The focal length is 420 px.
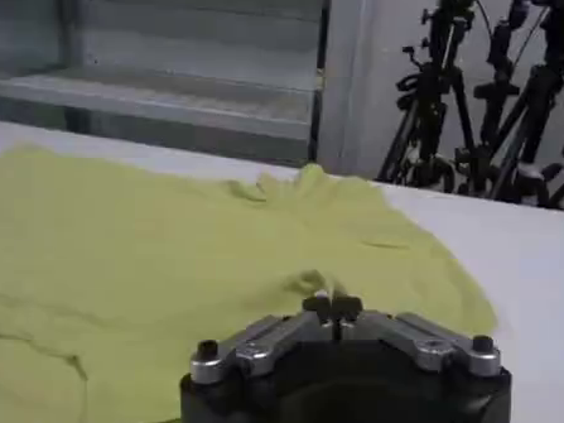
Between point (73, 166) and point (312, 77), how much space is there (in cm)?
90.8

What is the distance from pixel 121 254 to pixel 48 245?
0.194 ft

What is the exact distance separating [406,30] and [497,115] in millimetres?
503

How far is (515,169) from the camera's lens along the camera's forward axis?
1.02 metres

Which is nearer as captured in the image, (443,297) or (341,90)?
(443,297)

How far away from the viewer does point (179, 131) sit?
1434 mm

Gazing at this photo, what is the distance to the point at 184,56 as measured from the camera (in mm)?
1363

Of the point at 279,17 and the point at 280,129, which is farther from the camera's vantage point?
the point at 279,17

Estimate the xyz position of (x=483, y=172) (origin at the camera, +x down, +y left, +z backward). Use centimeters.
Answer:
(-9.7, -50.0, -99.2)

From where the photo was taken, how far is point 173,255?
334 mm

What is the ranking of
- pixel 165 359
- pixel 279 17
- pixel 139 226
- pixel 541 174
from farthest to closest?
pixel 279 17 → pixel 541 174 → pixel 139 226 → pixel 165 359

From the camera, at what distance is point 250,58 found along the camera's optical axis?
1.30 m

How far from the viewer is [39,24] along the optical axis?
1.34 metres

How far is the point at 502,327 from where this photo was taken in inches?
10.81

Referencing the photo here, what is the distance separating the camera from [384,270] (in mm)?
327

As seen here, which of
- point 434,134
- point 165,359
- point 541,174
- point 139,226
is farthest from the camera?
point 541,174

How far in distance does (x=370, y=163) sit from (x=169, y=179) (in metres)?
1.09

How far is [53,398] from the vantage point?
0.701 feet

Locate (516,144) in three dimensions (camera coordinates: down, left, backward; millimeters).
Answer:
(-160, -561, -950)

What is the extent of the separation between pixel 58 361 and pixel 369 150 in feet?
4.31

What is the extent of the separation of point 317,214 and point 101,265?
0.638 feet

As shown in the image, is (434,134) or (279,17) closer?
(434,134)

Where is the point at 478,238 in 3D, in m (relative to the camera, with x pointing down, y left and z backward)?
(0.025, -0.189, -0.385)
